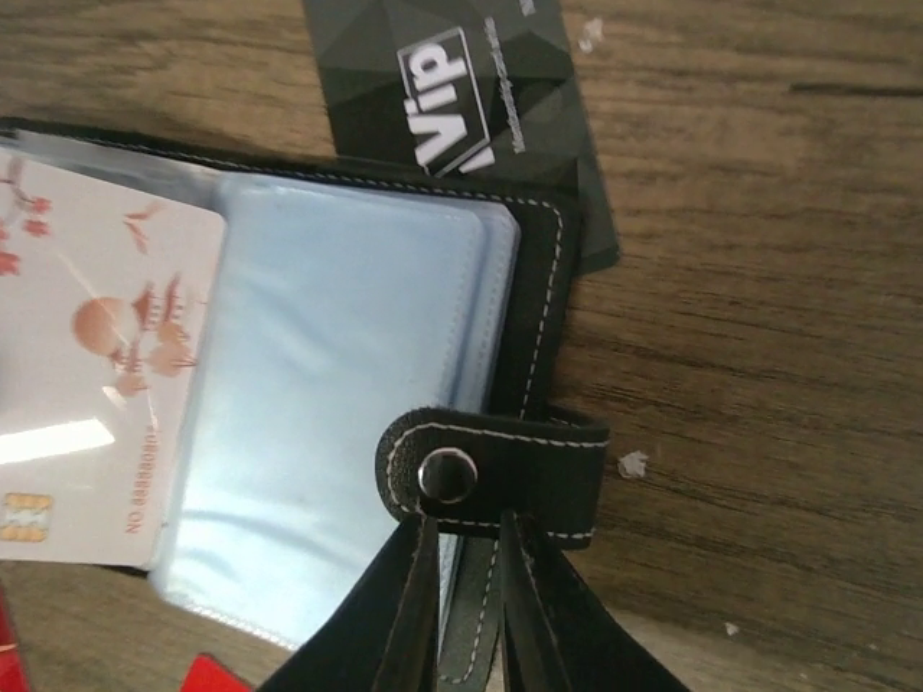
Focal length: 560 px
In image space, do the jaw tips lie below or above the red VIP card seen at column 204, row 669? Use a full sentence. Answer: In the camera image, the jaw tips are above the red VIP card seen at column 204, row 669.
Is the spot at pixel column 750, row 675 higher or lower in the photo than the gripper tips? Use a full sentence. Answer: The spot at pixel column 750, row 675 is lower in the photo.
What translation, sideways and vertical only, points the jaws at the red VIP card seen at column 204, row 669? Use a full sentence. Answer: The gripper is lined up with the red VIP card seen at column 204, row 669 once it moves 6.4 cm left and 5.8 cm down.
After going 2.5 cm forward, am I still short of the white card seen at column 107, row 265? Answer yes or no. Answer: Yes
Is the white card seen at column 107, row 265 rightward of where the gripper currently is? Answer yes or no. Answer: No
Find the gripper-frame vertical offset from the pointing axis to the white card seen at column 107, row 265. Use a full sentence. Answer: In the wrist camera image, the vertical offset of the white card seen at column 107, row 265 from the gripper's pointing line is 3.8 cm up.
